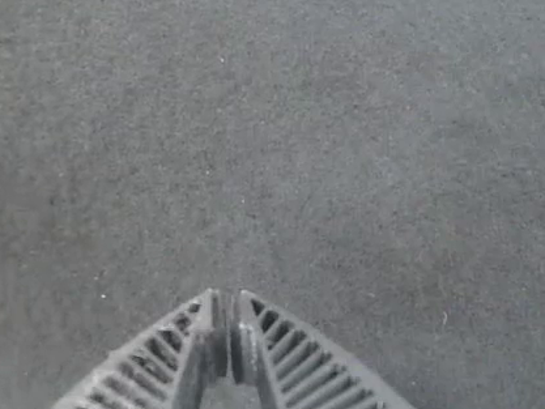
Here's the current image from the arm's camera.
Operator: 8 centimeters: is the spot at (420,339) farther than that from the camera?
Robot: Yes.
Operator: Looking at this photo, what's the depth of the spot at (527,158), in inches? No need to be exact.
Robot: I'd estimate 7 inches.
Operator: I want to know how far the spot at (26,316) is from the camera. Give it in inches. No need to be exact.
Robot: About 7 inches from the camera.
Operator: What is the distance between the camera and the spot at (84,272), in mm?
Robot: 178 millimeters from the camera.
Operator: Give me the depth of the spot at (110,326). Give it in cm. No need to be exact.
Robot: Somewhere near 17 centimeters.
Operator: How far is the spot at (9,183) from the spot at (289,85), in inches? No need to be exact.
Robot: Around 4 inches, point to point.
